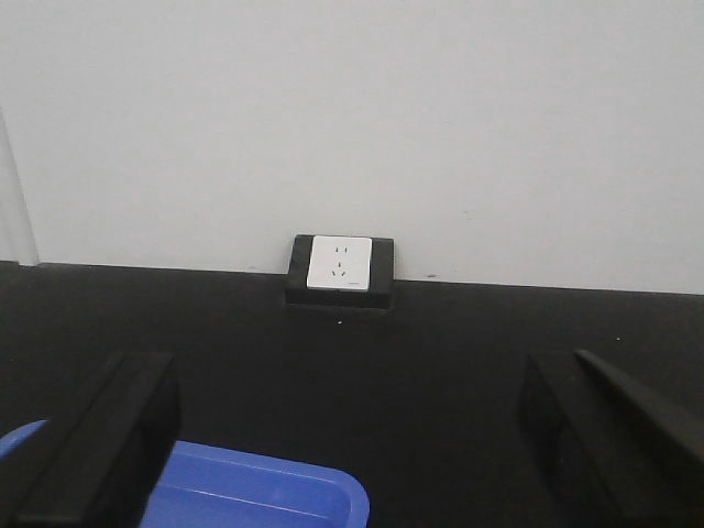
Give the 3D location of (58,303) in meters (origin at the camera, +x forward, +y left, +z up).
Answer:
(0.753, 0.405, -0.078)

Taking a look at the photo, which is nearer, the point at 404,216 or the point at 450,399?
the point at 450,399

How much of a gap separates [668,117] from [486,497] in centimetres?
52.6

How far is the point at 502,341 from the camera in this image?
673 millimetres

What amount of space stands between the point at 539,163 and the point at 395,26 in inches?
10.29

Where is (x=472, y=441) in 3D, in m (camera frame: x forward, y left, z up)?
(0.520, -0.114, -0.186)

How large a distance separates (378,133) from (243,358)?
0.344 metres

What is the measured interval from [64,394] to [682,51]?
0.808 m

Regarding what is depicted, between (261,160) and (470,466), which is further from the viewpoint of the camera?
(261,160)

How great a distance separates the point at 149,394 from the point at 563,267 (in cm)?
77.6

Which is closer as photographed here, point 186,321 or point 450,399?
point 450,399

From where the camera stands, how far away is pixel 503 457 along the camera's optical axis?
0.503 metres

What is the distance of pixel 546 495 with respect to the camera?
0.464 m

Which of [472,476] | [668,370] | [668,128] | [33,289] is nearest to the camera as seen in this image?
[472,476]

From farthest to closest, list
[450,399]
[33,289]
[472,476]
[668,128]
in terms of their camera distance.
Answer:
[33,289] > [668,128] > [450,399] > [472,476]

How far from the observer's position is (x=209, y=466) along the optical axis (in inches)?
17.91

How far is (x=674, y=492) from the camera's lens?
7.4 centimetres

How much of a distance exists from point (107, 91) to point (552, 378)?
788mm

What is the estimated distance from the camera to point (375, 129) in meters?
0.736

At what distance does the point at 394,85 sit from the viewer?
27.94 inches

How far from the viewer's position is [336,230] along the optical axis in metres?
0.806

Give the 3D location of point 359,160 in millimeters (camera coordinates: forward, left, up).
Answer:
(756, -9, 121)

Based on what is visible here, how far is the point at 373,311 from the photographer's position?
2.418 feet
